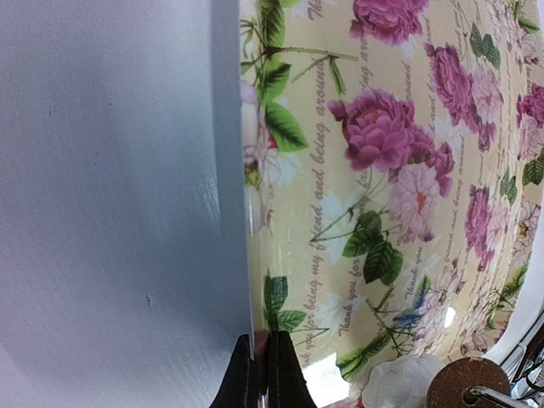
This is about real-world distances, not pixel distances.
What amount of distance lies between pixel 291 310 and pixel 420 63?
0.341ft

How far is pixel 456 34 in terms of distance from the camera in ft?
0.312

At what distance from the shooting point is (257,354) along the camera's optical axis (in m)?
0.083

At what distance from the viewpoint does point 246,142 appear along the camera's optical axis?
8.0 centimetres

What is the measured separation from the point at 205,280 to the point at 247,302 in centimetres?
1.7

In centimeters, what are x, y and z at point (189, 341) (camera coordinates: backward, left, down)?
(-9.0, 2.6, 4.9)

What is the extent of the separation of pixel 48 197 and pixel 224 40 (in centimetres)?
6.8

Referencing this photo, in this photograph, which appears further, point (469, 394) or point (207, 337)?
point (207, 337)

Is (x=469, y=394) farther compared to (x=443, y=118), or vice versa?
(x=443, y=118)

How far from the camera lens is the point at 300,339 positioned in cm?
10.1

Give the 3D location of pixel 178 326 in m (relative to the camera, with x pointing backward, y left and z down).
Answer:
(-0.088, 0.029, 0.043)

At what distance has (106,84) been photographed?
2.63 inches

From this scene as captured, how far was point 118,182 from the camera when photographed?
0.241ft

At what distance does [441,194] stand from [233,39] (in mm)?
102

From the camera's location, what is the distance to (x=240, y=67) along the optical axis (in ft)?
0.248

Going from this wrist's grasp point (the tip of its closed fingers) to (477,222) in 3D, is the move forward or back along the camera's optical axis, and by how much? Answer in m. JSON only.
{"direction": "forward", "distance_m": 0.031}

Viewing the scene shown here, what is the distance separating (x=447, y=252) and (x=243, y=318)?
10.0cm

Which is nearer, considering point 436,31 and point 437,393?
point 437,393

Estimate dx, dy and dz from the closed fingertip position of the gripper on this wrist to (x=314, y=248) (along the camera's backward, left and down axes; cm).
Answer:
(0.0, -1.6, -3.5)

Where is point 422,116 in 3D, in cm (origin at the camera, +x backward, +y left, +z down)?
(-9.7, -6.0, -3.1)

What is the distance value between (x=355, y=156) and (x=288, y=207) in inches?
1.11

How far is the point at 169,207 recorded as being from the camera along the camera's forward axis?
7.9cm

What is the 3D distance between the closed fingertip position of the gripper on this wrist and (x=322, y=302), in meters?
0.026

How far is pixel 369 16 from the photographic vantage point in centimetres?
8.2

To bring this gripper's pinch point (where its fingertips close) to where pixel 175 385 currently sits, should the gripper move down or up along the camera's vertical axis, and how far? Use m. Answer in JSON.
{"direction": "down", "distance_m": 0.020}
